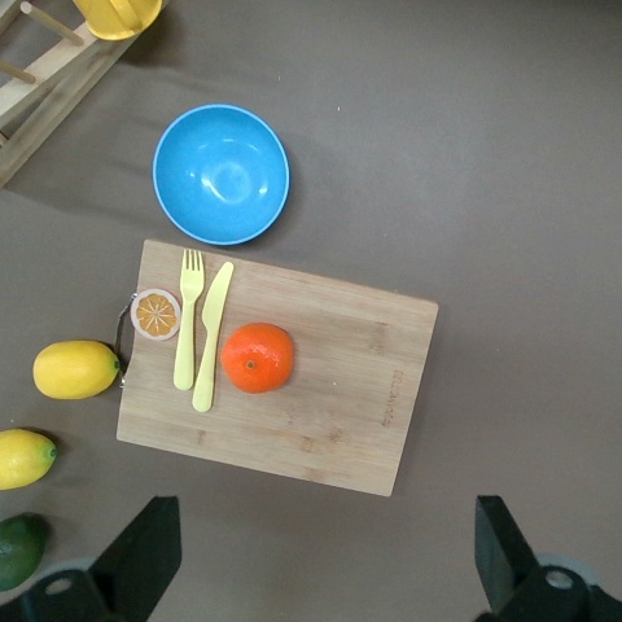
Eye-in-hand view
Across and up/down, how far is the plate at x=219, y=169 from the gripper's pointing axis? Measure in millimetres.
140 mm to the left and 186 mm up

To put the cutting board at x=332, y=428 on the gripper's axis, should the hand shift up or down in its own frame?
down

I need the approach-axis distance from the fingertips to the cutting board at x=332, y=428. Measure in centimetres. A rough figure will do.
41 cm

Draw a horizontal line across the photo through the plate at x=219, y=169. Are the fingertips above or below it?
below

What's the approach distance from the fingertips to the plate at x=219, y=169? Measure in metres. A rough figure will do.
0.38 m

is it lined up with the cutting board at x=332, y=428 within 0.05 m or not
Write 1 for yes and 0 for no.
0

